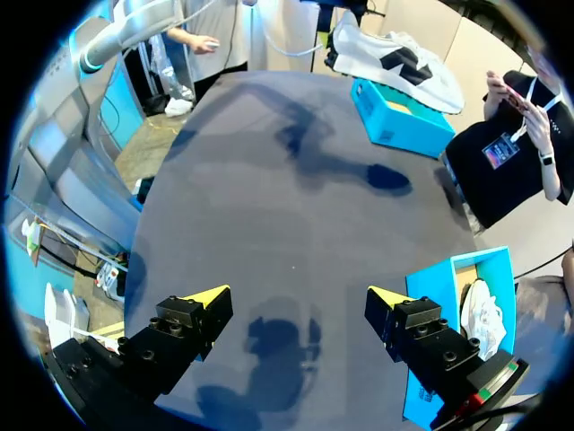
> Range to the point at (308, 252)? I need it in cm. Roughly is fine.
36 cm
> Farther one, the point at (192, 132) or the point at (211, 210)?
The point at (192, 132)
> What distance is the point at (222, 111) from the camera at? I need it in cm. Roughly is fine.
55 cm
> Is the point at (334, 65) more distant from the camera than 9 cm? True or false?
True
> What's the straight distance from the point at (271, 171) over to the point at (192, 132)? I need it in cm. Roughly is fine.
34 cm
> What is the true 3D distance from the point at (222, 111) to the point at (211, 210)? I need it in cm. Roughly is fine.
41 cm
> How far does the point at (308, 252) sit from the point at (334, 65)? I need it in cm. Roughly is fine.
34 cm
